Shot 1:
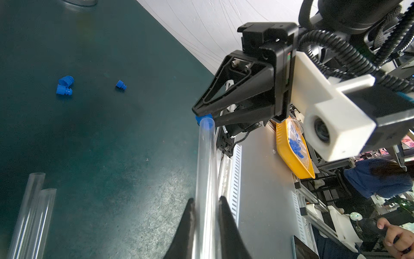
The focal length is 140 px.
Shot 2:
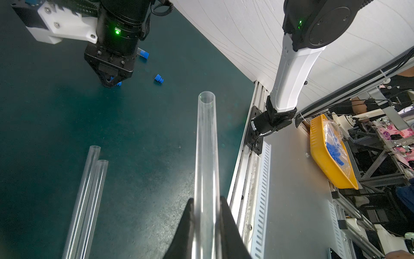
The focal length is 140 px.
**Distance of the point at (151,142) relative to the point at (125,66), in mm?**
143mm

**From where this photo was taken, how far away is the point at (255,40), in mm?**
640mm

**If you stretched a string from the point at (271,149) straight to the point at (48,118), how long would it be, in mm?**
583mm

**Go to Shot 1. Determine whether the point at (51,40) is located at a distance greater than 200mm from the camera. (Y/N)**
Y

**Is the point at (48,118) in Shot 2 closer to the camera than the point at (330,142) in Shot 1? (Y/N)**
N

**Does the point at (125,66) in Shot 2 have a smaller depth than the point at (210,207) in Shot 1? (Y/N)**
N

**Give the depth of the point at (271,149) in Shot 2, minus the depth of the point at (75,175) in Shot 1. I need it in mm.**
295mm

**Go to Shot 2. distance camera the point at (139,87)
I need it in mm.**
351mm

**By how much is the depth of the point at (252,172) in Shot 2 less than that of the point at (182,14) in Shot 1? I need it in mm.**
185mm

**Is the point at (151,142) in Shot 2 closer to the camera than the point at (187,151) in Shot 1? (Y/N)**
Y

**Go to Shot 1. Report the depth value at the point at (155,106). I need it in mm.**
397mm

